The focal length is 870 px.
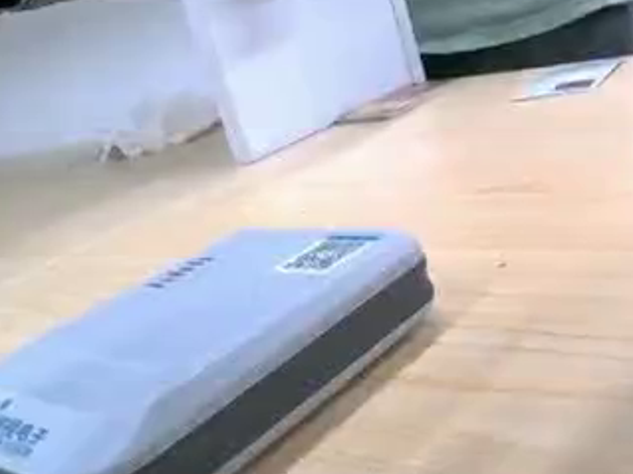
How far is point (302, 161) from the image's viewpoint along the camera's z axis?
1.745 ft

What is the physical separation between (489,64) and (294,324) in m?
0.557

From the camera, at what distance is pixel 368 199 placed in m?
0.404

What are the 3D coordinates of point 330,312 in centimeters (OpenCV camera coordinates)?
(0.4, 1.9, 22.0)

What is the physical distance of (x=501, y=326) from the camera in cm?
23.5

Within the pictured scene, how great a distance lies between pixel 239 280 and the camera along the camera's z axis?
0.248m

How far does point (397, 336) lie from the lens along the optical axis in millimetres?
238

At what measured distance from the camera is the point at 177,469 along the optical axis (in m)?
0.187

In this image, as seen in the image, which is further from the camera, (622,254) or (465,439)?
(622,254)

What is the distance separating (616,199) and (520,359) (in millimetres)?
118

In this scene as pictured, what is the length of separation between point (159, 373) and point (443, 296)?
99mm

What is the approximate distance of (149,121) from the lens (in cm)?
78.2

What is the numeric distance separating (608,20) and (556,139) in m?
0.371

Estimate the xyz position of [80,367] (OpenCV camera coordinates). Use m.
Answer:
(-0.057, 0.032, 0.220)

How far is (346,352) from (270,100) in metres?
0.371

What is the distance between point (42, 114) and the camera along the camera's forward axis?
1.072 metres

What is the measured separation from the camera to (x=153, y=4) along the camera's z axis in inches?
33.56

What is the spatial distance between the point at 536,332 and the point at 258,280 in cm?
7.7

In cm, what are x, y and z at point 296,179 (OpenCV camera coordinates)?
(-1.0, -3.3, 48.9)
